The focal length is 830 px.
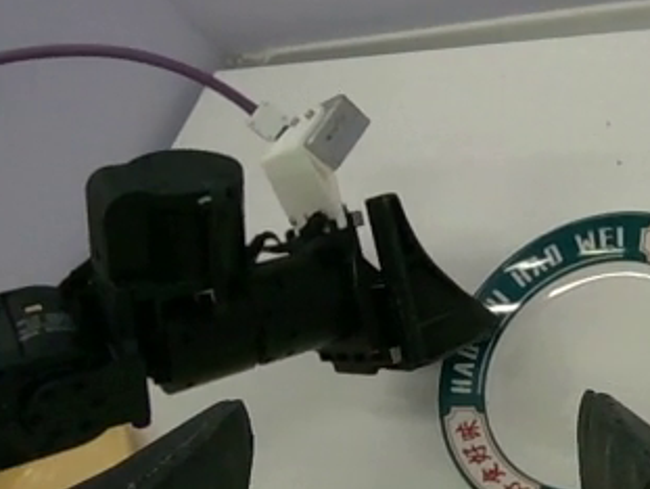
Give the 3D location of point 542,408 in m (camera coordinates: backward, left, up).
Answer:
(-0.475, -0.129, -0.098)

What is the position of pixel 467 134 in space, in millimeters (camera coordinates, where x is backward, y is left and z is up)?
(-658, -114, 87)

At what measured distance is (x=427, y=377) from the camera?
548 millimetres

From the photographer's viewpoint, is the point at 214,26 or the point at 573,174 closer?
the point at 573,174

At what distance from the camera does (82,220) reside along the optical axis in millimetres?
917

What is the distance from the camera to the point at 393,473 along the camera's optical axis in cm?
52.2

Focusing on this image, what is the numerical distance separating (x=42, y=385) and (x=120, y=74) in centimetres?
61.2

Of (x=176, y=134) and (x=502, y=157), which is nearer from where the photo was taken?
(x=502, y=157)

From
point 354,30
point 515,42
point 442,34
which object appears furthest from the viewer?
point 354,30

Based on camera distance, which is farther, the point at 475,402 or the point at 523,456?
the point at 475,402

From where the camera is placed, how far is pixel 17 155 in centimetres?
87.1

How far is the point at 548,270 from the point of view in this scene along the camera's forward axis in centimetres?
51.8

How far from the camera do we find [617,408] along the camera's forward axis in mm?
130

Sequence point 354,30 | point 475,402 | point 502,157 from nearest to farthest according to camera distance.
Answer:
point 475,402 → point 502,157 → point 354,30

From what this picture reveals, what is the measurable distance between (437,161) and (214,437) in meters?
0.555

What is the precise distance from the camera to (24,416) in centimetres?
38.5

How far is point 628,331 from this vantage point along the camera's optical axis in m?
0.466

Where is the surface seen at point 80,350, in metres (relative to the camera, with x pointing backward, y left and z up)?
(-0.391, 0.110, -0.049)

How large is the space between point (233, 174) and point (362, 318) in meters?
0.104

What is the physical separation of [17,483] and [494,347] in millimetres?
471

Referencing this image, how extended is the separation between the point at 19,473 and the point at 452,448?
45.2 centimetres

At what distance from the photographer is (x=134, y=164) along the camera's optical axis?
0.405m

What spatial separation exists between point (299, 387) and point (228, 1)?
1.575ft
